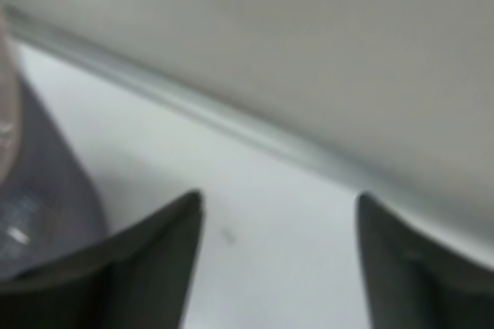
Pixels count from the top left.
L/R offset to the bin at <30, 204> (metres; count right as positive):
-0.192
